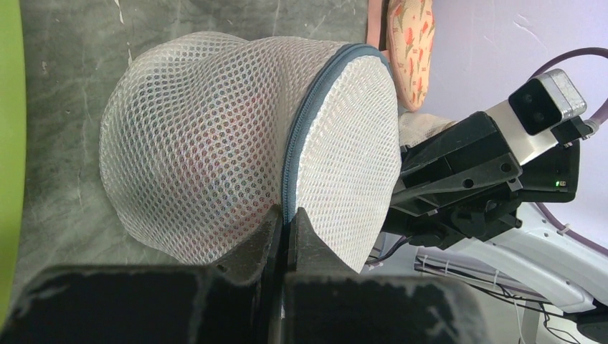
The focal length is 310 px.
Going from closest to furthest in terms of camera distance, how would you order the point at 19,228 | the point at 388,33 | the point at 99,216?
the point at 19,228, the point at 99,216, the point at 388,33

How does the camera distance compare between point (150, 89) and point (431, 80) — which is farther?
point (431, 80)

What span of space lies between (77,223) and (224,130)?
0.12 metres

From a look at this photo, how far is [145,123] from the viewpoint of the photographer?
0.16 meters

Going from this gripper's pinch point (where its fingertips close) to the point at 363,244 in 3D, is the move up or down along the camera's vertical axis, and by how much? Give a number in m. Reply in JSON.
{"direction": "down", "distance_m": 0.031}

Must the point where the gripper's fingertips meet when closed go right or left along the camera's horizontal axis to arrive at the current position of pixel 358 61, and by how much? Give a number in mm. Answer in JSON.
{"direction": "right", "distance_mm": 33}

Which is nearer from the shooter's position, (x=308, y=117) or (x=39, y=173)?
(x=308, y=117)

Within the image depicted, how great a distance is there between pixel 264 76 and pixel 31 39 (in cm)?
13.2

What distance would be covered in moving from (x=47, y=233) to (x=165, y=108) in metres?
0.10

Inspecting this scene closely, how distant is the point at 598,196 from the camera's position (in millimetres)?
586

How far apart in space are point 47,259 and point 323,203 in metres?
0.17

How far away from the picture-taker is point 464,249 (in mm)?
456

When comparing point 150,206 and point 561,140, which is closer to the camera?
point 150,206

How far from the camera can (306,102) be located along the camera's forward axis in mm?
127

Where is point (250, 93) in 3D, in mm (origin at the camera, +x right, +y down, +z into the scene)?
(-25, -38, 147)

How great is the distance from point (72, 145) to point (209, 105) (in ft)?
0.33

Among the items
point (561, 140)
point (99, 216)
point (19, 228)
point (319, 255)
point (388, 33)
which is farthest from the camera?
point (388, 33)

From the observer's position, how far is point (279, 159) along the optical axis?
0.433ft

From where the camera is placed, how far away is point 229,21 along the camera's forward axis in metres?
0.27

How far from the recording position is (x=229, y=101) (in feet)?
0.49

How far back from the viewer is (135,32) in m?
0.21

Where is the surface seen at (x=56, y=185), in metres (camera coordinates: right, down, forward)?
(-0.145, 0.007, 0.180)

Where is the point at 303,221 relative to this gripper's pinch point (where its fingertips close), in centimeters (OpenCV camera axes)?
(0.6, 0.0, -3.3)

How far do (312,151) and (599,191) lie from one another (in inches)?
28.26

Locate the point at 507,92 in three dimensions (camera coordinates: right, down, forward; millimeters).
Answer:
(417, -166, 626)

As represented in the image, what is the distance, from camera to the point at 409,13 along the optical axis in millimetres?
495

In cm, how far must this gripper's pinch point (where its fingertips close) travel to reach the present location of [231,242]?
3.4
